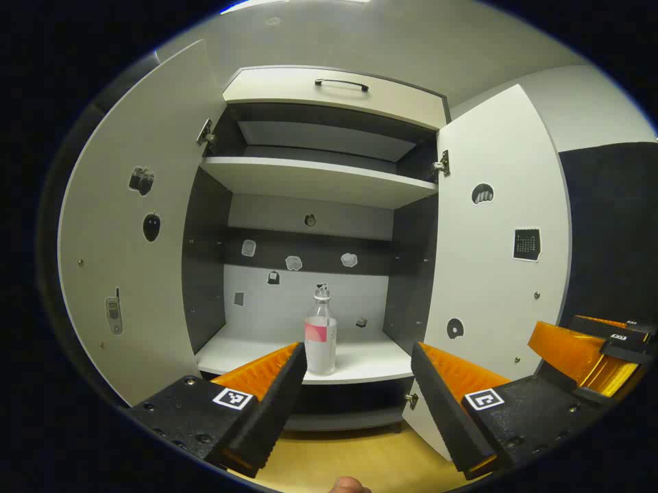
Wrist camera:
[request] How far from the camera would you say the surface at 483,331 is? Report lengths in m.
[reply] ~0.209 m.
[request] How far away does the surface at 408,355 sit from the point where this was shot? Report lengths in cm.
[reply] ~43.4 cm.
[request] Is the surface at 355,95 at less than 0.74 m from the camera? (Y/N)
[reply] Y.
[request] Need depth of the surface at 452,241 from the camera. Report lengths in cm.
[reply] ~31.4 cm.
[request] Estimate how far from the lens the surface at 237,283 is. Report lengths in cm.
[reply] ~57.5 cm.
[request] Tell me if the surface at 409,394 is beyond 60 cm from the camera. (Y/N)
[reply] N.
